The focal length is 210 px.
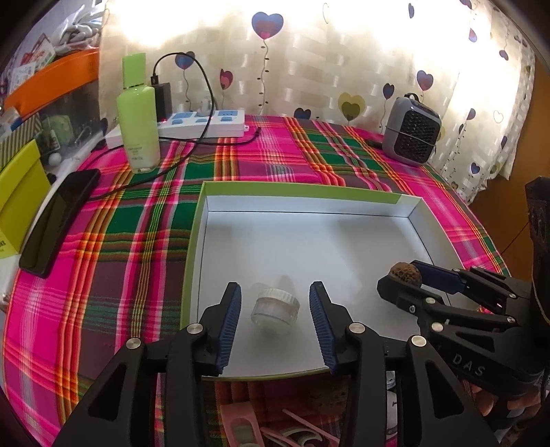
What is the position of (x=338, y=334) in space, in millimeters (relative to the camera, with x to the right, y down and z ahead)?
(25, 39, 74)

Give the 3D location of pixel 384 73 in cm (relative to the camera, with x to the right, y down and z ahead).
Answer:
(27.1, -39.4, 35.5)

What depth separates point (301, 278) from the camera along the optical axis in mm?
160

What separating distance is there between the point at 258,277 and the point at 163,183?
0.160 m

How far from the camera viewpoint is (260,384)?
4.18 inches

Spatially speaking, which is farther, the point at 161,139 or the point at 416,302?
the point at 161,139

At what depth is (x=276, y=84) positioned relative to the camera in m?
0.372

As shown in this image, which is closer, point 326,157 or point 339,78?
point 326,157

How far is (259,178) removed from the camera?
0.237 metres

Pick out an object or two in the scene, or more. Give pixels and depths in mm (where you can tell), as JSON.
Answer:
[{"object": "green bottle", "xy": [137, 113], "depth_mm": 171}, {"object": "shallow tray", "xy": [417, 220], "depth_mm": 212}, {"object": "small clear jar", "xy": [275, 307]}, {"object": "plaid-covered desk", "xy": [137, 240], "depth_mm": 162}]

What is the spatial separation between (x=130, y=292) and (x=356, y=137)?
465 millimetres

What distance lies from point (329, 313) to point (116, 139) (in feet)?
1.299

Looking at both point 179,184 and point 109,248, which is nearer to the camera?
point 109,248

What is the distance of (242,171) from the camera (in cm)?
24.1

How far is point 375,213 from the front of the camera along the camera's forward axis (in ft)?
0.706

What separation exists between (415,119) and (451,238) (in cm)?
22.3

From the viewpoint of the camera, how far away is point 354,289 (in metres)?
0.159

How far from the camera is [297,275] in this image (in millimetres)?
162
